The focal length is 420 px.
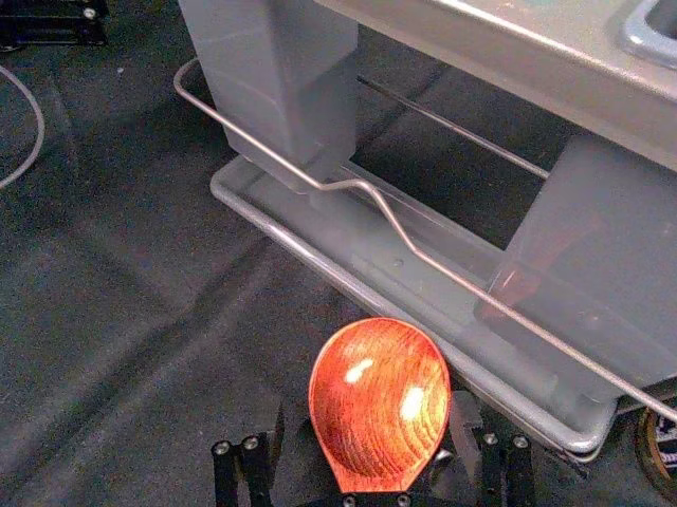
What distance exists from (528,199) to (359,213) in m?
0.112

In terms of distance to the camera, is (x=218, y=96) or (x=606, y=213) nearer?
(x=606, y=213)

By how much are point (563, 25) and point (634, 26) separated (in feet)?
0.035

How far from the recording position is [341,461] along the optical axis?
0.173 metres

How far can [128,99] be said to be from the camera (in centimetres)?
30.5

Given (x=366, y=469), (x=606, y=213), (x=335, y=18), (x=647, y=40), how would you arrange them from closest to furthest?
(x=647, y=40), (x=606, y=213), (x=335, y=18), (x=366, y=469)

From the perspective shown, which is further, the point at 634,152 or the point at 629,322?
the point at 629,322

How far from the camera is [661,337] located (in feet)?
0.358

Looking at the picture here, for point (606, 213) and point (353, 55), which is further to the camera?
point (353, 55)

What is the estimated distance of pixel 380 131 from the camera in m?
0.290

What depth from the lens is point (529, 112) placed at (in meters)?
0.302

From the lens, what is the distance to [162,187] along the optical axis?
0.859 feet

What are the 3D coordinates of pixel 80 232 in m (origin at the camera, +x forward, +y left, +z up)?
(0.245, 0.152, 0.013)

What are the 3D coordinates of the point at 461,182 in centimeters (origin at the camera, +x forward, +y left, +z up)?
(26.7, -8.0, 4.7)

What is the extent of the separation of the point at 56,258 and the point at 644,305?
0.273m

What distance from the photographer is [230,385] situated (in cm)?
20.2

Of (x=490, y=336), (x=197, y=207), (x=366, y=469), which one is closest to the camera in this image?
(x=366, y=469)

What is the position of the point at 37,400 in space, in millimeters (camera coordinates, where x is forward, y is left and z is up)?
(198, 144, -71)

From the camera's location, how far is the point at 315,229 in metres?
0.228

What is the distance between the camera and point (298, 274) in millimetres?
231

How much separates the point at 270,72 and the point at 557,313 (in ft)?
0.415

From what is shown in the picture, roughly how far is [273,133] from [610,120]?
0.429ft

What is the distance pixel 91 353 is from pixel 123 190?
10.5 cm
